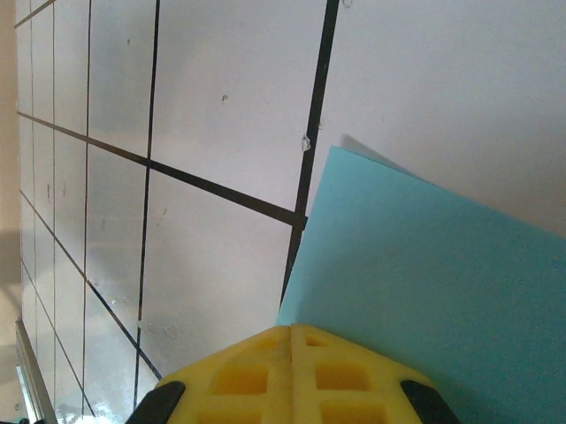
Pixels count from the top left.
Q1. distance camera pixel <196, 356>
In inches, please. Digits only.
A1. 5.5

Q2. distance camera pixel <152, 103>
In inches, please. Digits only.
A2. 6.2

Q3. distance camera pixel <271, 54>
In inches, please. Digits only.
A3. 3.9

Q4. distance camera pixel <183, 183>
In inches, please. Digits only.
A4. 5.5

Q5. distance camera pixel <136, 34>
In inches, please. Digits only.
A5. 6.5

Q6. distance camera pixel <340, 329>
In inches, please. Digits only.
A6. 3.4

